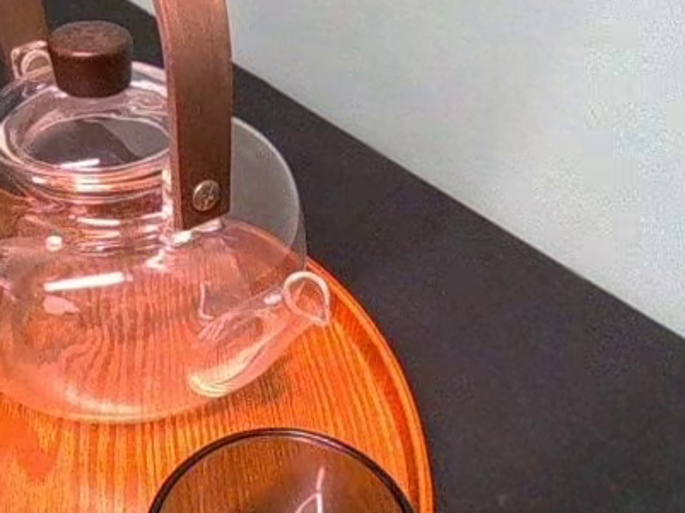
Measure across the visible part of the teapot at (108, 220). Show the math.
True size ≈ 13.0 cm
Opposite edges: (46, 39), (174, 413)
Apparent size = √((174 − 46)² + (413 − 39)²) = 395 px
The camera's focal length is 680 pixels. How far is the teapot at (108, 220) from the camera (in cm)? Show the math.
Depth = focal length × true size ÷ apparent size = 680 × 13.0 ÷ 395 = 22.4 cm
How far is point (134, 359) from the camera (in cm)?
22.6
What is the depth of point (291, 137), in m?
0.435
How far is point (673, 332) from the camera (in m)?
0.312
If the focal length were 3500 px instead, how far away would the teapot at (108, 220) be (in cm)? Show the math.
Depth = focal length × true size ÷ apparent size = 3500 × 13.0 ÷ 395 = 115.2 cm
